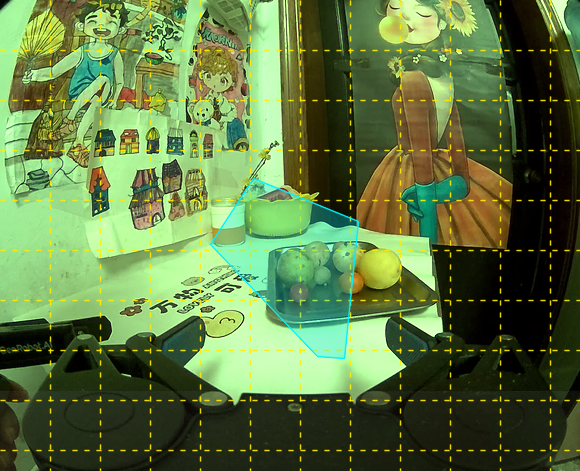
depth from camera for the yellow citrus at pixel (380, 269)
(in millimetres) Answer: 350 mm.
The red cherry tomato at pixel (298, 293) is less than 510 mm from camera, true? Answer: Yes.
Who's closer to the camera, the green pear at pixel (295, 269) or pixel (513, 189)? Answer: The green pear at pixel (295, 269).
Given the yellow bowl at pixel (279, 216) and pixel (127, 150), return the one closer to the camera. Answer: Pixel (127, 150).
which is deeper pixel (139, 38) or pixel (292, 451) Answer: Pixel (139, 38).
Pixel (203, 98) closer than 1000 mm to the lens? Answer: Yes.
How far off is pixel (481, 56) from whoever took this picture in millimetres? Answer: 695 mm.
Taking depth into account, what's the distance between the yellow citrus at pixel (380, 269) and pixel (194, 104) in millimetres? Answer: 541 mm.
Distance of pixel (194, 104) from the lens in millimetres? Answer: 576 mm.
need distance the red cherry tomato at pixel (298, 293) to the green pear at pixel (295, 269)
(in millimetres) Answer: 39 mm.
